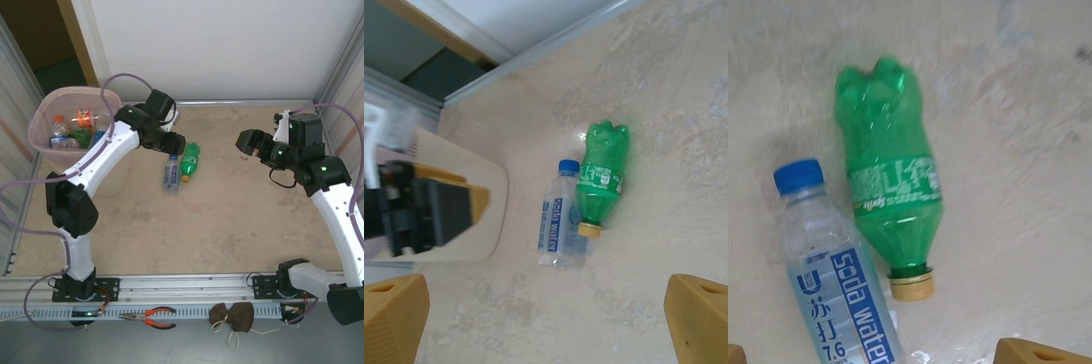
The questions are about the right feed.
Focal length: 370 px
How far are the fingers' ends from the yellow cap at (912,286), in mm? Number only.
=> 154
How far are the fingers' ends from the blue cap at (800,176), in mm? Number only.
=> 164
